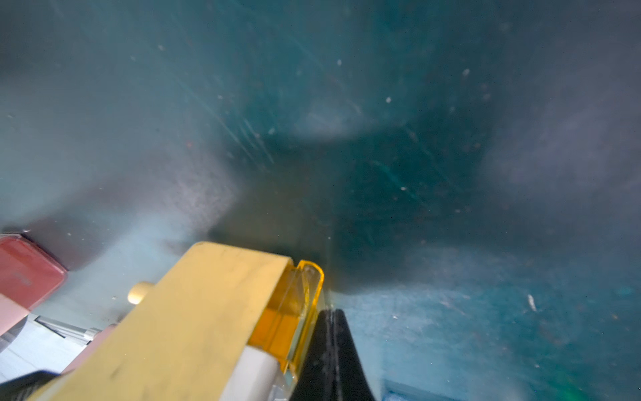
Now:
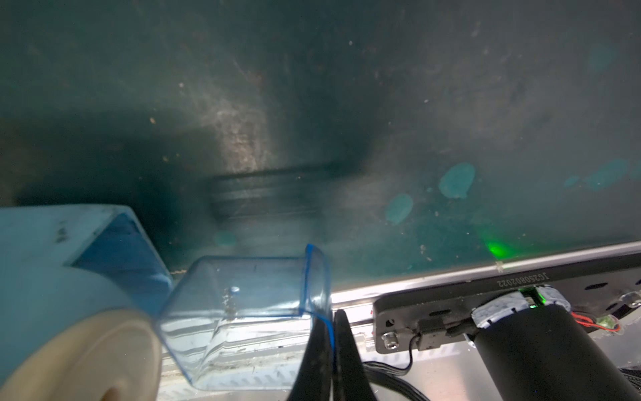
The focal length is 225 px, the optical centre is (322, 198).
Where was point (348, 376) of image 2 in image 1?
on the gripper
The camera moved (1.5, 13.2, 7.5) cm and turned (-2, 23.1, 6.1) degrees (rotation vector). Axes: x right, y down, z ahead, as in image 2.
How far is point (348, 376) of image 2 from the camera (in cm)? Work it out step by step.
Same point in image 1: it moves with the camera, so can't triangulate
Depth by eye ≈ 5.8 cm
